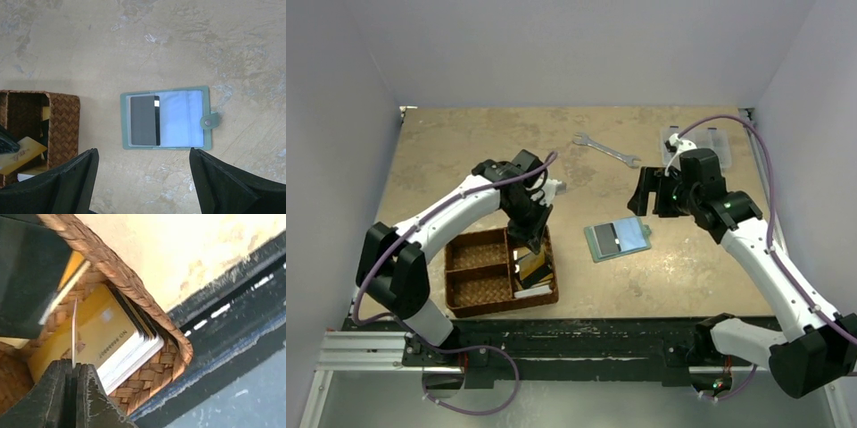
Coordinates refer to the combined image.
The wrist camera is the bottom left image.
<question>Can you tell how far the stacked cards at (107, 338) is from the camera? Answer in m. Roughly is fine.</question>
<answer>0.24 meters</answer>
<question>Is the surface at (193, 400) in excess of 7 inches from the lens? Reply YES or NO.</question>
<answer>YES</answer>
